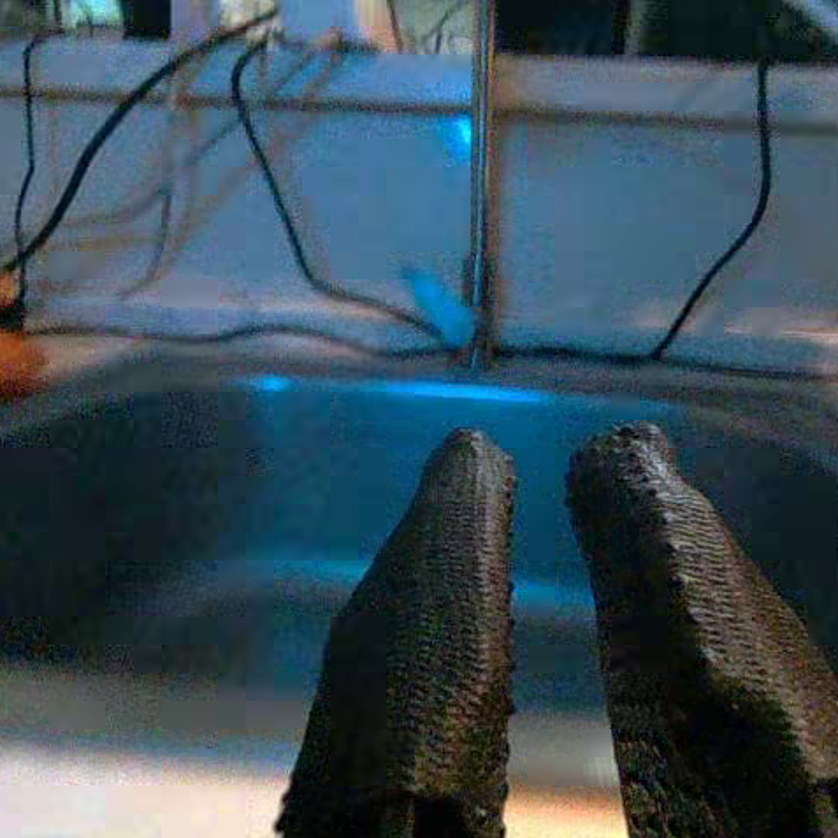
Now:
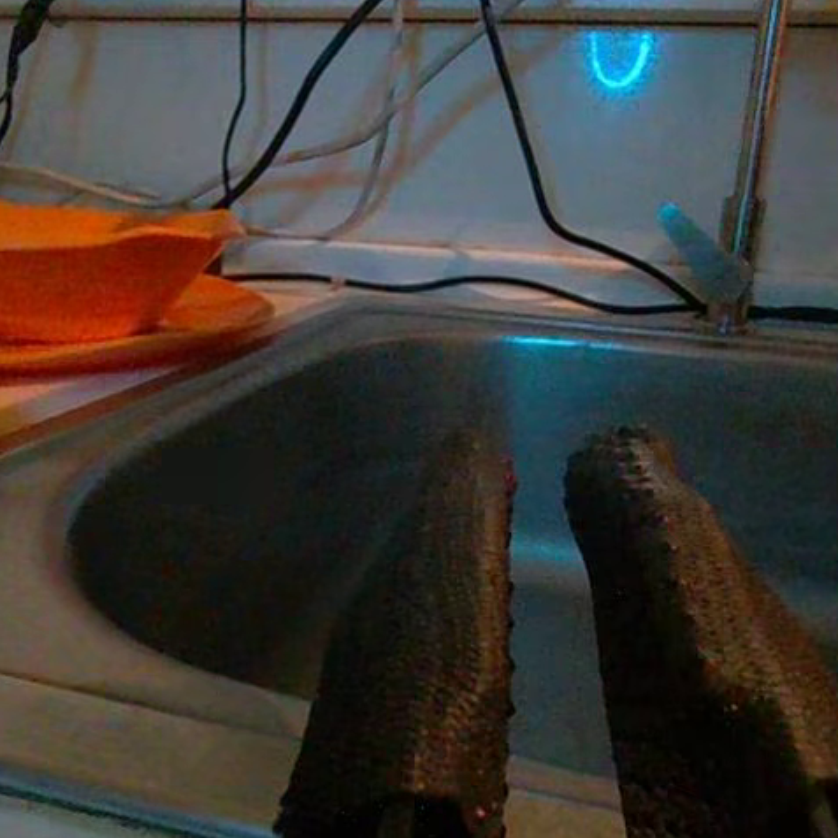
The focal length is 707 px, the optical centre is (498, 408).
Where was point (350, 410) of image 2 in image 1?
[115, 453]
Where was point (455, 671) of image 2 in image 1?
on the gripper
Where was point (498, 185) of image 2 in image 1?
[277, 245]
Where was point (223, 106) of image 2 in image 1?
[13, 173]
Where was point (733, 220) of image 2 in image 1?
[471, 274]
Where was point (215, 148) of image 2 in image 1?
[8, 211]
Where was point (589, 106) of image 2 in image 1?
[349, 176]
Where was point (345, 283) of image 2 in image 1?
[142, 335]
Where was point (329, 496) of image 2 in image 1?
[97, 532]
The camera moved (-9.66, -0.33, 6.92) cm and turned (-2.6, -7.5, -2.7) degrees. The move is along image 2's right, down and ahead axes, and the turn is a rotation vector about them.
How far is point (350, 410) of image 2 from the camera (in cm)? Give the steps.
In image 1: (115, 453)
Lens distortion: small
Without the rotation = (115, 453) rotated by (2.6, 7.5, 2.7) degrees = (227, 404)
Shift in x = 227 - 350 = -123 px
Pixels from centre = 227 - 498 = -271 px
Depth = (focal length · move right - pixels from centre · move ahead) / shift = (707 · (-9.66) - (-271) · 6.92) / (-123) = (-6829.62 - (-1875.32)) / (-123) = -4954.3 / (-123) = 40.3 cm
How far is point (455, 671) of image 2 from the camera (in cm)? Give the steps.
In image 1: it moves with the camera, so can't triangulate
Depth by eye ≈ 6.1 cm
